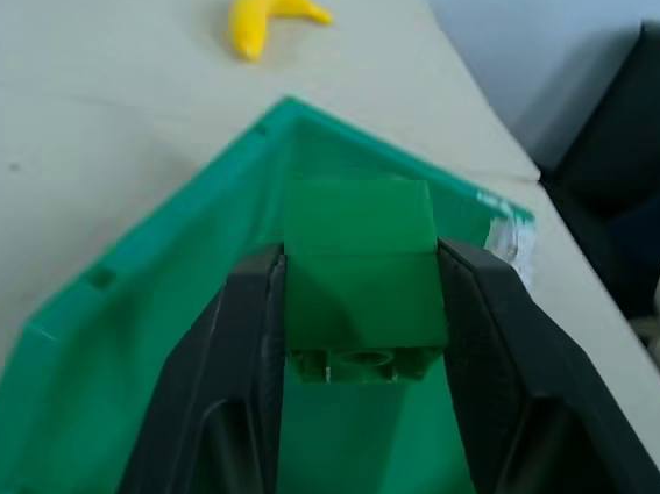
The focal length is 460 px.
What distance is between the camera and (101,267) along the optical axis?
0.111 m

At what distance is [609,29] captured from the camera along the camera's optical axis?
0.784 meters

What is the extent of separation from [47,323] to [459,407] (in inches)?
3.42

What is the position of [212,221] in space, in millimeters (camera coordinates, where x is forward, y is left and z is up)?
(148, 38, 8)

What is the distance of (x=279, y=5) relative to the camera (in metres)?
0.429

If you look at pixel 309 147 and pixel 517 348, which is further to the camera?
pixel 309 147

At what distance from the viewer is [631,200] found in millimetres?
826

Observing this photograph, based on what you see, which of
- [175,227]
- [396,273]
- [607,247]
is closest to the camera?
[396,273]

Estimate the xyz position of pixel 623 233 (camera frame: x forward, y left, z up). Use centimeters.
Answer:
(75.5, -49.0, 2.3)

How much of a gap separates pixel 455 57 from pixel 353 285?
1.894ft

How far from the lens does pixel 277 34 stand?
0.441 metres

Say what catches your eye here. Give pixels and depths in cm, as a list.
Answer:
- green block [362,283]: 9.1 cm

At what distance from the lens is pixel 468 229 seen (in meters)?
0.225

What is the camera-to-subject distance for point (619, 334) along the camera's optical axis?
1.064ft

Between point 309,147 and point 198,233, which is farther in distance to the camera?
point 309,147

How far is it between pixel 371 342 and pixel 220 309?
0.106 feet

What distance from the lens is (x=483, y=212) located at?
0.220m

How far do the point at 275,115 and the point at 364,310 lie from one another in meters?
0.121
